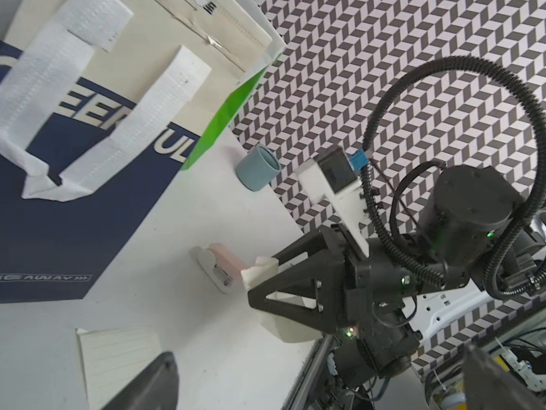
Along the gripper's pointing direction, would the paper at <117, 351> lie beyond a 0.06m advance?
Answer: Yes
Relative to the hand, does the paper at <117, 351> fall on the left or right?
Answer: Left, I think.
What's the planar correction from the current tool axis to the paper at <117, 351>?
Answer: It's 0.171m left and 0.170m down in the gripper's frame.
